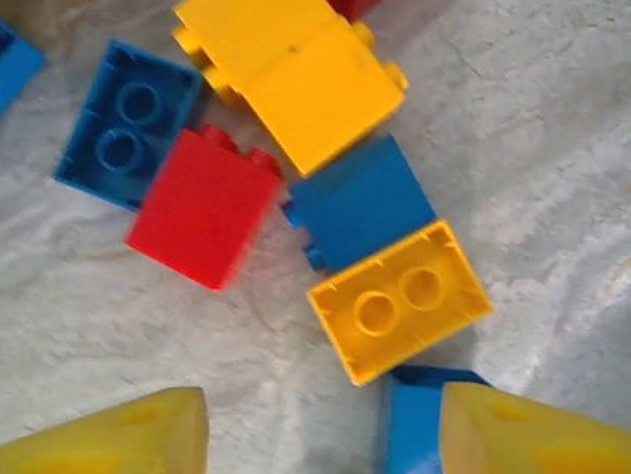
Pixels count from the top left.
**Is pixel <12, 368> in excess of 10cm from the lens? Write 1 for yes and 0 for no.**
1

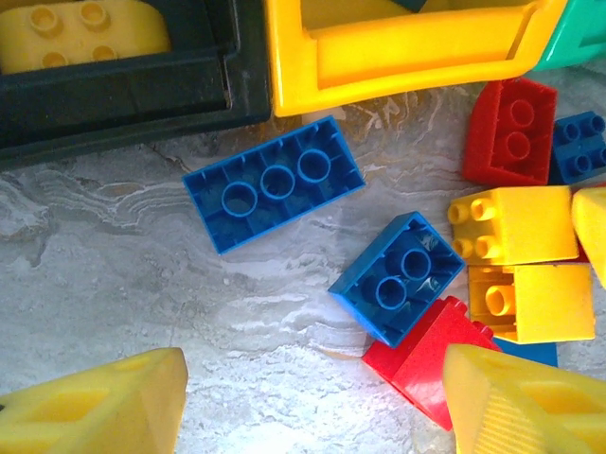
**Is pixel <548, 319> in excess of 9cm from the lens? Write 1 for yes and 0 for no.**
1

